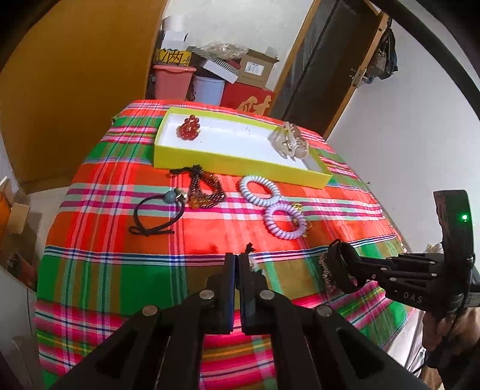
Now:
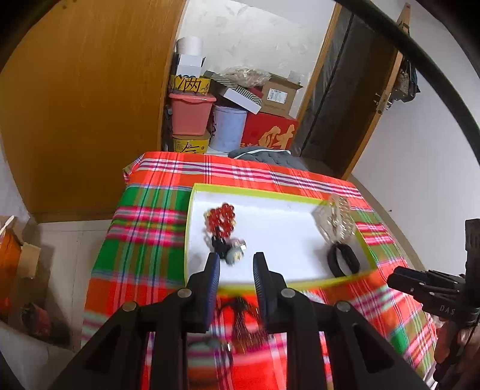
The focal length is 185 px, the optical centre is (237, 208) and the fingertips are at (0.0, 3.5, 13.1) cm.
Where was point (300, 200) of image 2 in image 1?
[257, 125]
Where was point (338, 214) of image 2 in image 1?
[291, 137]
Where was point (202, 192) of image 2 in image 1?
[176, 115]
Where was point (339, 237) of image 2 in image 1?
[293, 153]
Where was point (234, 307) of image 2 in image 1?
[191, 170]
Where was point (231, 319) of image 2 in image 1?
[188, 182]
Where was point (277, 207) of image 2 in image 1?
[238, 130]
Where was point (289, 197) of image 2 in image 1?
[247, 121]
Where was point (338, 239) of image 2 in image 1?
[293, 155]
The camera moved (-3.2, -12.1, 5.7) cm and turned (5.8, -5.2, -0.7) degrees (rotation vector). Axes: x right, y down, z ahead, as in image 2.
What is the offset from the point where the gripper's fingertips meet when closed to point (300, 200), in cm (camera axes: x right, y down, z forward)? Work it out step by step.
In image 1: (257, 125)
Lens distortion: too large to triangulate
Depth by eye: about 30.5 cm
Right of the camera: about 10.8 cm
Down from the camera: about -1.3 cm
Offset = (right, down, depth) - fingertips = (10.8, -1.3, 30.5) - (0.0, 3.5, 13.1) = (10.8, -4.8, 17.4) cm
Is that point where the fingertips would close? no
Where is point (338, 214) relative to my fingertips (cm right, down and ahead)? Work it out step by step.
In image 1: (291, 137)
Lens distortion: too large to triangulate
Depth by eye: about 27.9 cm
Right of the camera: about 17.0 cm
Down from the camera: about 1.0 cm
Offset = (right, down, depth) - fingertips = (17.0, 1.0, 27.9) - (0.0, 3.5, 13.1) = (17.0, -2.5, 14.8) cm
Is that point where the fingertips would close? no
